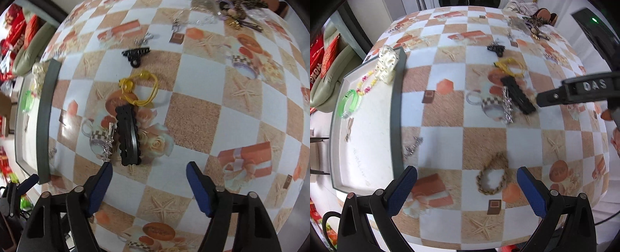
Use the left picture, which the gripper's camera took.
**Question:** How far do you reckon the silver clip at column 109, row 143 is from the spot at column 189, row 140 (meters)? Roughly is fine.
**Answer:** About 0.11 m.

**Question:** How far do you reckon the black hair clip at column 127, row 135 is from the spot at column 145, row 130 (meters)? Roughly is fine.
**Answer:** About 0.02 m.

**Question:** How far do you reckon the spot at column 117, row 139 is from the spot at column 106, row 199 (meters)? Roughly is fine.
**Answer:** About 0.10 m.

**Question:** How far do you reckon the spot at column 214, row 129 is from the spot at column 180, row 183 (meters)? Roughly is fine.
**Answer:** About 0.08 m.

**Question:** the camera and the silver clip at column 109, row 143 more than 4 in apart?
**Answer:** Yep.

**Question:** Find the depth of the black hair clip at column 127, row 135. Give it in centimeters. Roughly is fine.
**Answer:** About 16 cm from the camera.

